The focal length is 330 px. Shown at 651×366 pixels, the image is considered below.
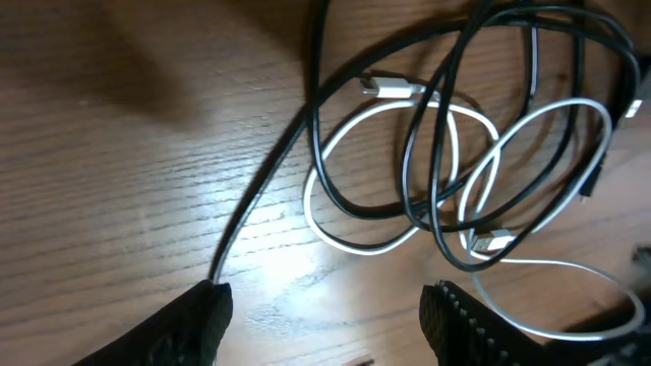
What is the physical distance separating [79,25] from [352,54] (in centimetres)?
9.8

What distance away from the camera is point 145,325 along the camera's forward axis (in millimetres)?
67

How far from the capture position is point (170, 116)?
0.421ft

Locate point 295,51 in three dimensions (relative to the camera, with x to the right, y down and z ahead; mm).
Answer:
(-13, -54, 134)

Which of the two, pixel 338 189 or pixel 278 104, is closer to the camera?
pixel 278 104

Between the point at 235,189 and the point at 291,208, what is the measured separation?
29 mm

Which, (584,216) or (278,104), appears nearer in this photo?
(278,104)

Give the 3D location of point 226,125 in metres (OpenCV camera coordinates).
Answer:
(-0.042, -0.024, 0.137)

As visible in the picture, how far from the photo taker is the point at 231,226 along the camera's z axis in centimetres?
15.7

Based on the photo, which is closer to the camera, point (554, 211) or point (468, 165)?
point (468, 165)

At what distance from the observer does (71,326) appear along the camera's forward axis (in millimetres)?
152

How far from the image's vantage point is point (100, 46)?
4.40 inches

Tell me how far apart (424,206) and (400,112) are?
5.9 cm

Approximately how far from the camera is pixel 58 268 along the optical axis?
139 millimetres

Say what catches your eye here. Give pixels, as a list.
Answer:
- white cable [350, 245]

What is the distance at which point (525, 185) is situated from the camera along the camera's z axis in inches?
8.49

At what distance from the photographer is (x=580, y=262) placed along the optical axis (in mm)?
282

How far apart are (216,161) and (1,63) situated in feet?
0.240
